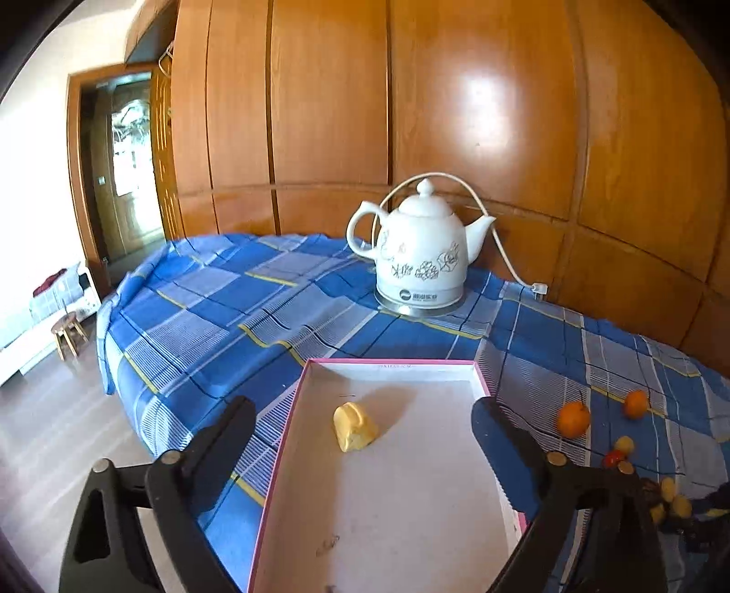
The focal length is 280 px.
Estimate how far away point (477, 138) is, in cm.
41.6
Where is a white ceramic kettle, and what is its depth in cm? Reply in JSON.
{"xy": [424, 250], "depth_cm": 37.4}
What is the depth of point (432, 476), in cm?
20.8
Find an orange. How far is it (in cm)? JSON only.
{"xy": [574, 417], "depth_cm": 21.5}
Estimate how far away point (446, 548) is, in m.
0.151
